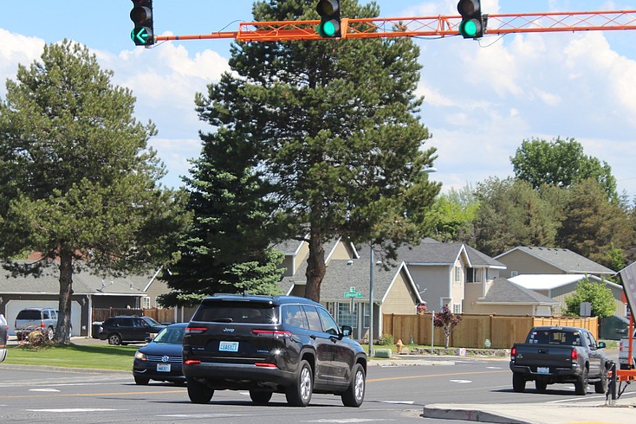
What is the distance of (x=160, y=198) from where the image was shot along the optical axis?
182 feet

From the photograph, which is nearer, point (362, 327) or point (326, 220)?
point (326, 220)

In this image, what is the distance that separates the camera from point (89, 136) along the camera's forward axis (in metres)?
54.9

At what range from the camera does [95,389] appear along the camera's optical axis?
26.8 m

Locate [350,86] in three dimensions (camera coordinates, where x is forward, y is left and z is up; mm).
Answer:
(50896, -1397, 5423)

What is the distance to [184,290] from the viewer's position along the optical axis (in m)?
58.1

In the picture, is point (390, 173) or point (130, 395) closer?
point (130, 395)

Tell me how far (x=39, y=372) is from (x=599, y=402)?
17104 millimetres

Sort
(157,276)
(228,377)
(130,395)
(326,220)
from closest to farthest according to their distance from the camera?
(228,377) → (130,395) → (326,220) → (157,276)

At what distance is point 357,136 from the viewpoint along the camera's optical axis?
167 feet

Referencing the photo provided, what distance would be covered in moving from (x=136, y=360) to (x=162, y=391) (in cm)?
292

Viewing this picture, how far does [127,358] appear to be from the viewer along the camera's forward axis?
48359 mm

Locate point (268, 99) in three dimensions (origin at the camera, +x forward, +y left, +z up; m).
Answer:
(51.00, 2.15, 4.84)

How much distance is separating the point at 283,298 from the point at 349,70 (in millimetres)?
32197

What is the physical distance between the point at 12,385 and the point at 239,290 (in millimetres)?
29857

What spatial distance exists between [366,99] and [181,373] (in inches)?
958

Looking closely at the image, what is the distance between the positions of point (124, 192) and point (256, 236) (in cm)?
716

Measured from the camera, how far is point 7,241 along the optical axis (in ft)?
178

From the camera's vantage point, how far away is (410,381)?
126ft

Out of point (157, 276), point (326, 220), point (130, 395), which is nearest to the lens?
point (130, 395)

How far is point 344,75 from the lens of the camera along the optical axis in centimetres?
5235

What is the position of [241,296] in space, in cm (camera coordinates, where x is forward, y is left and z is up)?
(2060, 133, -147)
